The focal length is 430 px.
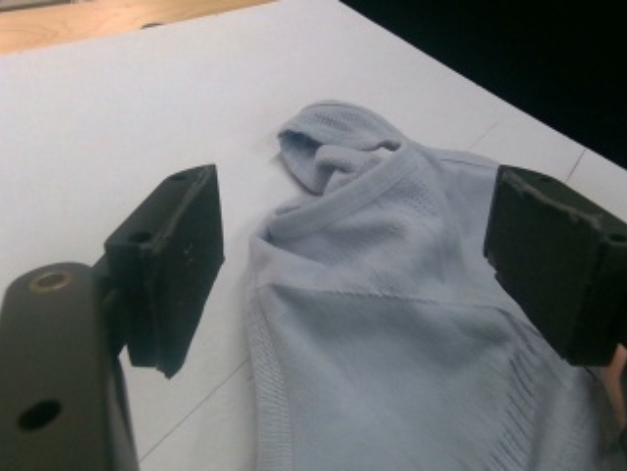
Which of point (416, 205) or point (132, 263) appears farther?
point (416, 205)

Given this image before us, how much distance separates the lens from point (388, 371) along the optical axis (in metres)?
0.215

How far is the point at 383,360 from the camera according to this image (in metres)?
0.216

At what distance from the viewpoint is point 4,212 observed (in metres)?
0.239

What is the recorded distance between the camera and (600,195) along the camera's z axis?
16.27 inches

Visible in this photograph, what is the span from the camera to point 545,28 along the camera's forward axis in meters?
0.695

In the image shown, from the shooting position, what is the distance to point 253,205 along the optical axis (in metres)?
0.290

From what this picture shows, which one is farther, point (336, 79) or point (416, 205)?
point (336, 79)

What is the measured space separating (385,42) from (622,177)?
0.315m

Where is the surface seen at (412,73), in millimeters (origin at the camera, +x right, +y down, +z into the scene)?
(115, -188, 489)

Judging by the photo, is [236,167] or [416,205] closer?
[416,205]

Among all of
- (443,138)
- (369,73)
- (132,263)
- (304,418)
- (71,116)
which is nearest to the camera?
(132,263)

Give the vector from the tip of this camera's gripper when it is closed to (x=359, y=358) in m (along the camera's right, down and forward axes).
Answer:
(0.010, 0.054, 0.100)

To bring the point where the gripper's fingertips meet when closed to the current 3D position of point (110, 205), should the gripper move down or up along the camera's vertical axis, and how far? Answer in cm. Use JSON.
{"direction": "up", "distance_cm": 2.6}

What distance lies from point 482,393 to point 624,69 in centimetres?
76.6

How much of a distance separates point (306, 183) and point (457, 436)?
188mm

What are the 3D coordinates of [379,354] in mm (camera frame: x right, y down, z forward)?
(34, 60, 216)

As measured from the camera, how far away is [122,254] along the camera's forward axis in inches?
2.90

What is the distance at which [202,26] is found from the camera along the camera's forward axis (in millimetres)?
432

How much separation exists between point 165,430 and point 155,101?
0.249 m

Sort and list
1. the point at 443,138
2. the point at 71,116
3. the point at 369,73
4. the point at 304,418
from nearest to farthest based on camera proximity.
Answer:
the point at 304,418 → the point at 71,116 → the point at 443,138 → the point at 369,73

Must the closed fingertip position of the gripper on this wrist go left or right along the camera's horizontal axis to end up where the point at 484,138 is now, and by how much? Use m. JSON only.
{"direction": "right", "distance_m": 0.164}

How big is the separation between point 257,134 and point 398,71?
0.229 meters

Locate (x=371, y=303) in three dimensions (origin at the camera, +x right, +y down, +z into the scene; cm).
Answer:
(3.0, 3.4, 21.6)

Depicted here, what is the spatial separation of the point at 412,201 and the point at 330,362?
0.324ft

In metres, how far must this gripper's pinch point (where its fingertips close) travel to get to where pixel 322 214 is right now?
0.123

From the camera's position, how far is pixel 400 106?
1.417 ft
